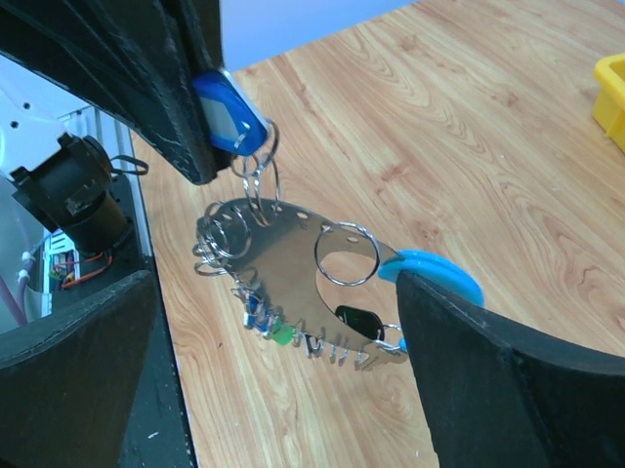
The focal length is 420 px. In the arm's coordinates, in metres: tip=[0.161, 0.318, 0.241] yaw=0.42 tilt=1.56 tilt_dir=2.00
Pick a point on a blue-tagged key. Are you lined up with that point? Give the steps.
Blue-tagged key: at (237, 122)
Going straight down, the gripper lands at: (329, 437)
Error right in the image ~ 0.007 m, ignoring height (the point only appears left of the landing spot because of the viewpoint)
Error up in the image ~ 0.009 m
Image right, in the arm's axes = (cos(yaw), sin(yaw)) = (cos(0.42), sin(0.42)) = (0.913, 0.408)
Image up, in the arm's axes = (-sin(yaw), cos(yaw)) = (-0.408, 0.913)
Move = error right * image right + error up * image up = 0.007 * (0.913, 0.408) + 0.009 * (-0.408, 0.913) = (0.003, 0.011) m
Goal = tip + move = (0.161, 0.318) + (0.003, 0.011) = (0.164, 0.329) m
Length of the move = sqrt(0.003**2 + 0.011**2) = 0.011 m
Lined up (within 0.02 m)? 0.011 < 0.02, so yes
